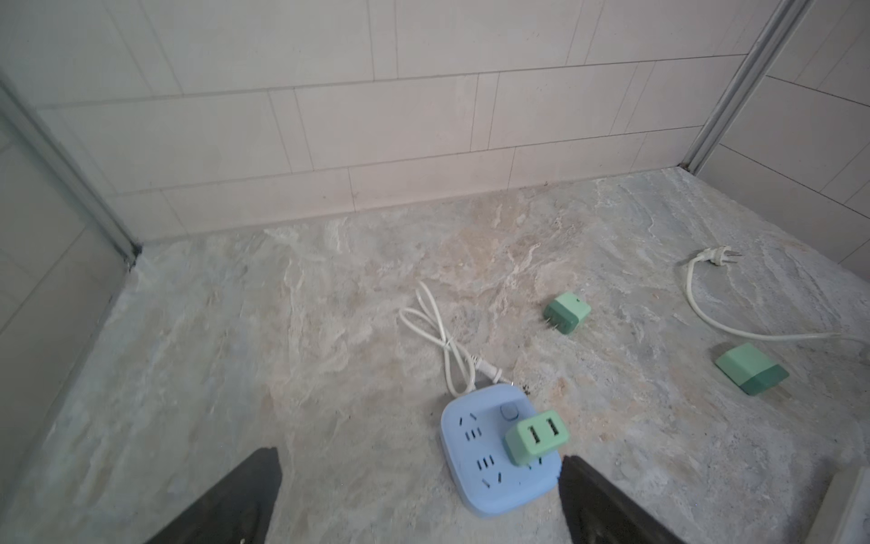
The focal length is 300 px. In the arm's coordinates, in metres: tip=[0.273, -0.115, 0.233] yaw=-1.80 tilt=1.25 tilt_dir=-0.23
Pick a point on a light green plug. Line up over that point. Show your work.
Light green plug: at (539, 433)
Where the gripper would land: below the picture
Gap right in the picture: about 0.101 m
Gap up in the picture: about 0.066 m
Picture right, in the arm's axes = (cos(yaw), sin(yaw)) = (cos(-1.80), sin(-1.80)) = (-0.227, -0.974)
Picture up, in the arm's axes = (-sin(yaw), cos(yaw)) = (0.974, -0.227)
Move = gap right * picture right + gap up * picture up = 0.101 * (-0.227, -0.974) + 0.066 * (0.974, -0.227) = (0.041, -0.113) m
Goal = tip + move = (0.273, -0.115) + (0.041, -0.113) = (0.314, -0.228) m
Length of the move = sqrt(0.041^2 + (-0.113)^2) = 0.120 m
Lined up already (within 0.02 m)? 0.120 >= 0.02, so no
